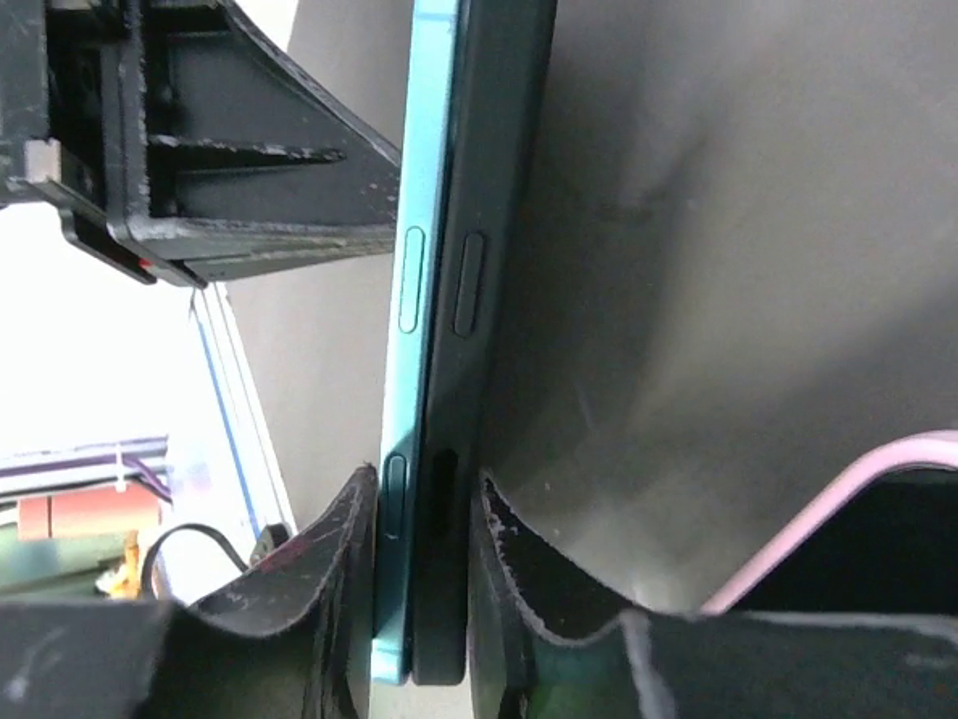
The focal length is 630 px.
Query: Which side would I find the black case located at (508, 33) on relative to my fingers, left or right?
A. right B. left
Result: A.
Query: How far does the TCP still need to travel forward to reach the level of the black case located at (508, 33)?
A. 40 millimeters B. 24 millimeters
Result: B.
